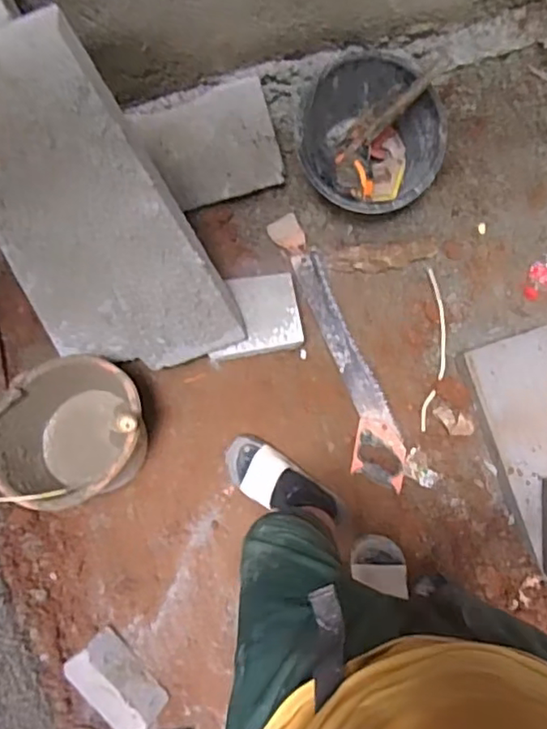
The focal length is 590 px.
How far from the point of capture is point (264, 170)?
1.27 m

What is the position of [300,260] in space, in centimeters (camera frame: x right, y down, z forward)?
(6.3, -22.3, 131.0)

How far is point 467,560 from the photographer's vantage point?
3.799 feet

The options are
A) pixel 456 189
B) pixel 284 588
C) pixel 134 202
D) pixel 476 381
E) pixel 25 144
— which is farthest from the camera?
pixel 456 189

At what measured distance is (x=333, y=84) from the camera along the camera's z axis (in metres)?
1.18

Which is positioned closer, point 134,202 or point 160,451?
point 134,202

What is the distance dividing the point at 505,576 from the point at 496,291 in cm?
62.0

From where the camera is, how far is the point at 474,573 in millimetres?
1145

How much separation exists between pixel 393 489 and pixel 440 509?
10.9 cm

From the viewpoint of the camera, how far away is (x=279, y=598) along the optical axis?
0.64 m

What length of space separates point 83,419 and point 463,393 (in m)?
0.78

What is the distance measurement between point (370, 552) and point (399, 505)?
0.371 ft

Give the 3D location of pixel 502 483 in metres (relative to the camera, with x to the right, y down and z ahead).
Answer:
(0.479, 0.249, 1.185)

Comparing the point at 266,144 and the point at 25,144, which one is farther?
the point at 266,144

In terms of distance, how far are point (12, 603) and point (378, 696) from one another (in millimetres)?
1064

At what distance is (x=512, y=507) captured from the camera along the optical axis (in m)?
1.17

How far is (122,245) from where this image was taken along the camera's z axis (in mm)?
963

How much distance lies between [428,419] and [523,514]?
271 millimetres

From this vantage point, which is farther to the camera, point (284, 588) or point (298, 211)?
point (298, 211)

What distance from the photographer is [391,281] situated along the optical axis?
51.02 inches

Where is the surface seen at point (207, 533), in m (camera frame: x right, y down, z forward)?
(-0.131, 0.346, 1.212)

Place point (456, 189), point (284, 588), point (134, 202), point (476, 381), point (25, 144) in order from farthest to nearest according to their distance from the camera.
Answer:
point (456, 189), point (476, 381), point (134, 202), point (25, 144), point (284, 588)

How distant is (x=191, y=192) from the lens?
1.27 m
